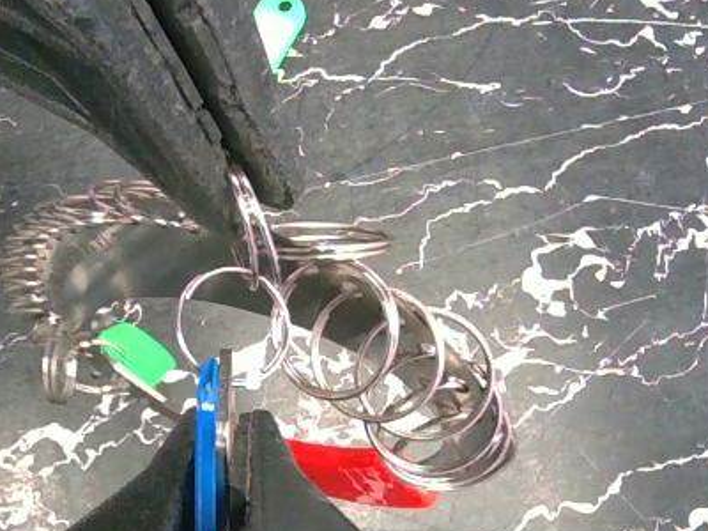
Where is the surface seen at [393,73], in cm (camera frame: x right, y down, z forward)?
(1.6, -8.3, 34.9)

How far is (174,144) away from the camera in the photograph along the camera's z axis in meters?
0.102

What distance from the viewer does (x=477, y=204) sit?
34.2 cm

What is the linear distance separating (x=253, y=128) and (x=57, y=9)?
0.032 metres

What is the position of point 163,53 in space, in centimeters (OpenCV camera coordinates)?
(-2.4, -2.6, 9.6)

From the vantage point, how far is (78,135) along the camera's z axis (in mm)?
314

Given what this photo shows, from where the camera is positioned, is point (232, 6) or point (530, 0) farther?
point (530, 0)

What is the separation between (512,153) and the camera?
35.1 centimetres

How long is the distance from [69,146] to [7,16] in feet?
0.747

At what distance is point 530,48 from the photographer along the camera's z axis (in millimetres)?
366

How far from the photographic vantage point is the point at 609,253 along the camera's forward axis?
13.75 inches

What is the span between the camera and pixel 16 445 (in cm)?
28.0

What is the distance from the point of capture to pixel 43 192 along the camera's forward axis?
30.5 cm

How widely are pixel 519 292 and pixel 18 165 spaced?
0.216m

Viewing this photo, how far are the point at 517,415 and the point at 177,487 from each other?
247mm

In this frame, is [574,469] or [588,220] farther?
[588,220]

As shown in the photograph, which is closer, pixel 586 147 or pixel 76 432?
pixel 76 432

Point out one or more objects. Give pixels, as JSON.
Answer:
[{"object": "loose green key", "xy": [277, 22]}, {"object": "red key", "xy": [363, 477]}, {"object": "keyring", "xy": [365, 346]}]
